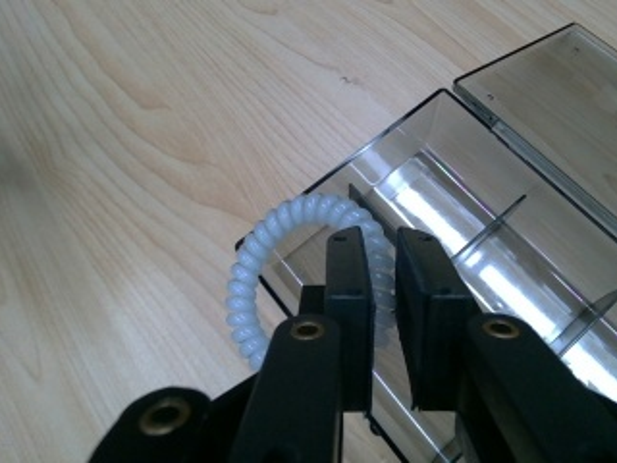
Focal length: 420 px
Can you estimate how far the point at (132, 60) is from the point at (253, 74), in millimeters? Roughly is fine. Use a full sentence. The segment joining the point at (253, 74) and the point at (132, 60) has a length of 83 millimetres.
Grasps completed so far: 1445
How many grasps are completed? 1445 grasps
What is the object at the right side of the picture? A clear plastic compartment box
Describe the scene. A black gripper reaches in from the bottom of the view over a light wood-grain surface. A pale, coiled ring is by its fingers, at the edge of an open, see-through plastic box with dividers.
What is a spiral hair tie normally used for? It is used to hold hair back, such as in a ponytail.
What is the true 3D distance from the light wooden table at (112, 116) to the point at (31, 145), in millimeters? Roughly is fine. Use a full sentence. The segment joining the light wooden table at (112, 116) and the point at (31, 145) has a length of 51 millimetres.
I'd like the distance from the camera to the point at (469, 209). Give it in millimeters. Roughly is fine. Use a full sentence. The z-distance from the camera to the point at (469, 209) is 218 millimetres.
